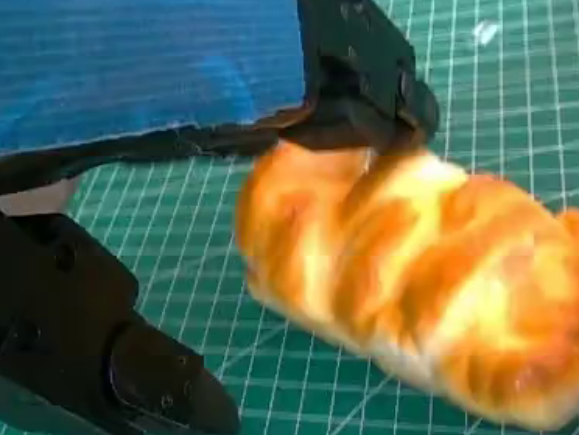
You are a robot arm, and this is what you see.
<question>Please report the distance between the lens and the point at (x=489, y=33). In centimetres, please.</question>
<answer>25.5</answer>
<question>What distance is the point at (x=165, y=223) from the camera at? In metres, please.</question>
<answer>0.254</answer>
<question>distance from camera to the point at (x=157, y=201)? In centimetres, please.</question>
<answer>26.2</answer>
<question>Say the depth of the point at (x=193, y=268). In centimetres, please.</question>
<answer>23.6</answer>
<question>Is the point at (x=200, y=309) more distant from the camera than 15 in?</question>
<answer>No.</answer>
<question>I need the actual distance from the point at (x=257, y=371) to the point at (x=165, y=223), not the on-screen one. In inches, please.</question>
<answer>3.2</answer>
